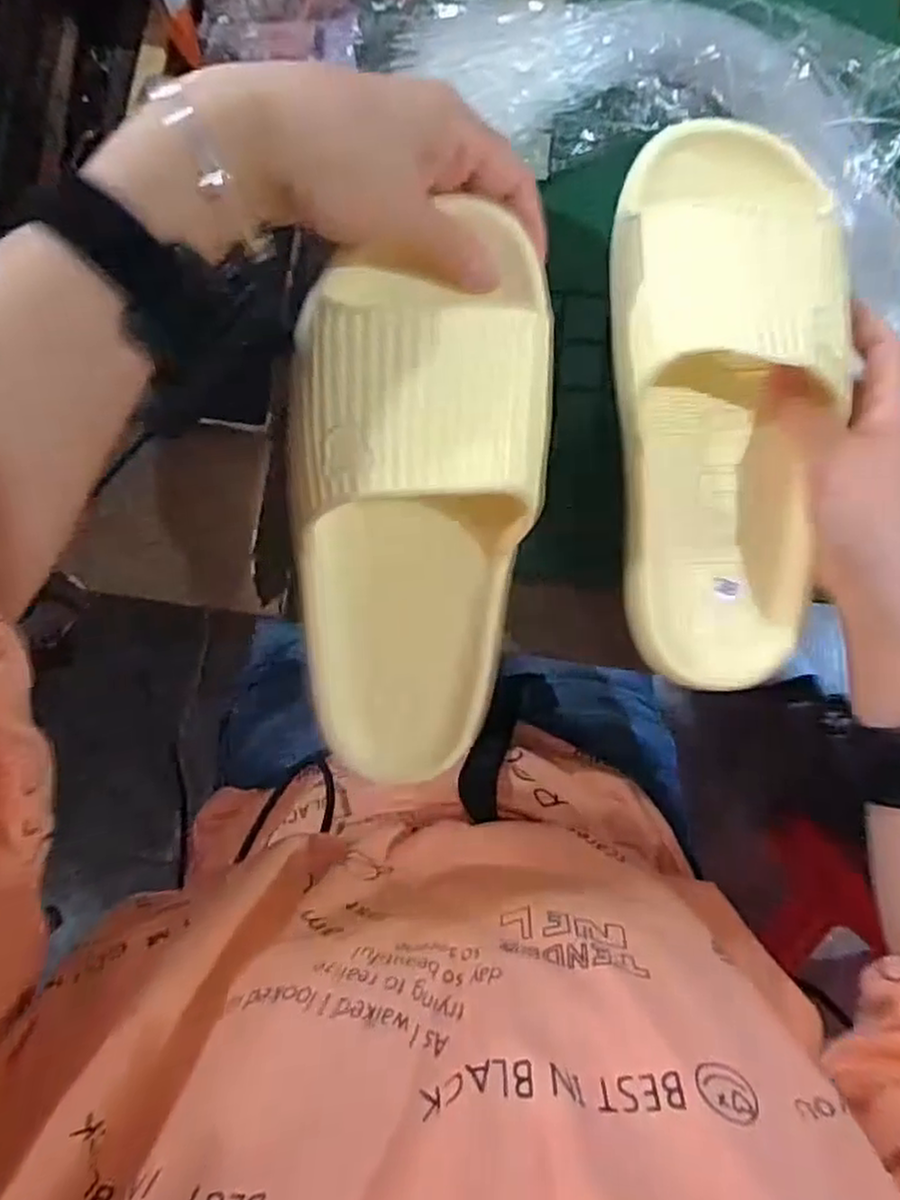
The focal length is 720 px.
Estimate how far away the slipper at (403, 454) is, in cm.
30.2
